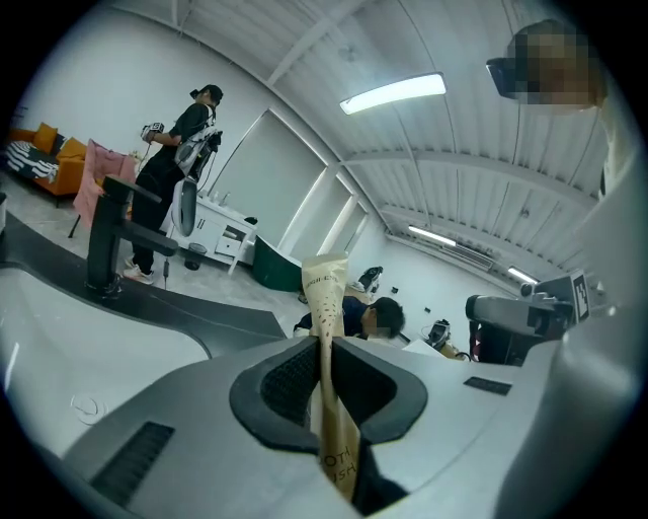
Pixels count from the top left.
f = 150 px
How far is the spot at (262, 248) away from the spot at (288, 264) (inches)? They're about 18.0 in apart.
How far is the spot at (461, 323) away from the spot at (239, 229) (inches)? They're about 210.3 in apart.
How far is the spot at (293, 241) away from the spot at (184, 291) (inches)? They're about 85.3 in apart.
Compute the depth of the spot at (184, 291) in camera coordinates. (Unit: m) The depth is 1.181 m.
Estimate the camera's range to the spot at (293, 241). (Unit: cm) 310.4 cm, roughly.
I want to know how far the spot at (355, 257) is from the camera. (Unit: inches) I'd say 177.3 in.
